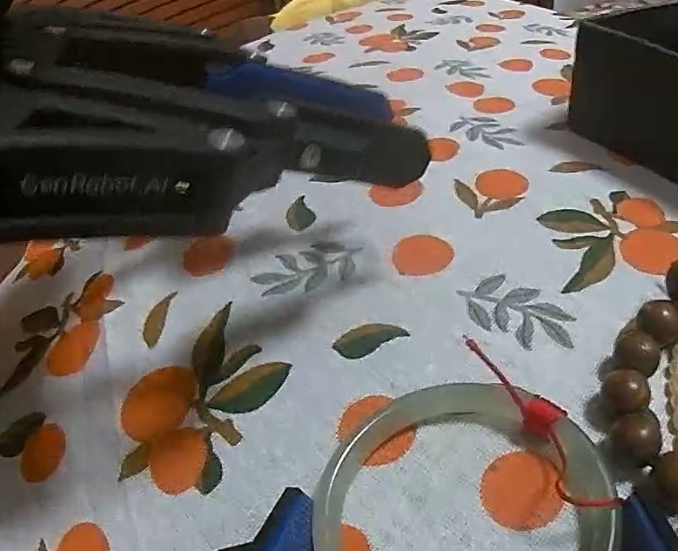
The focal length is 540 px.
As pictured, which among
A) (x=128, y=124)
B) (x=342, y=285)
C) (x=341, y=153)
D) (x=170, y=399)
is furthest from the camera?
(x=342, y=285)

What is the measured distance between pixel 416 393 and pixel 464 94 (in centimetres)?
19.3

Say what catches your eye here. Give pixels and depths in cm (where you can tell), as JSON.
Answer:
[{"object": "tablecloth", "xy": [382, 318], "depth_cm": 16.5}, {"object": "jade bangle", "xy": [465, 525]}]

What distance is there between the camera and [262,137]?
104 millimetres

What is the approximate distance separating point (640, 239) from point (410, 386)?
10.3cm

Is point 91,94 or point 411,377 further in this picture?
point 411,377

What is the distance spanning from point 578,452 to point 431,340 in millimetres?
55

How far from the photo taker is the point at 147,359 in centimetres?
17.1

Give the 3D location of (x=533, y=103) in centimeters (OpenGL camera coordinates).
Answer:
(9.6, 9.3, -25.8)

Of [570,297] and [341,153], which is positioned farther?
[570,297]

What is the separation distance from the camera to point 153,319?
0.185m

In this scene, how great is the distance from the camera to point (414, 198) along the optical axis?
0.208 m

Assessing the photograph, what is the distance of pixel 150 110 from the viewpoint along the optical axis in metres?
0.097

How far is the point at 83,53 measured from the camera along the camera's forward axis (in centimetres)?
13.2

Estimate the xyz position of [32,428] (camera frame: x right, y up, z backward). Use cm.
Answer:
(-11.0, -4.6, -16.0)

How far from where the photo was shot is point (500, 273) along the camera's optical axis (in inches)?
6.72

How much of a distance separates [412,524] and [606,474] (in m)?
0.049

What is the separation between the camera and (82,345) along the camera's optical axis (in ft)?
0.602
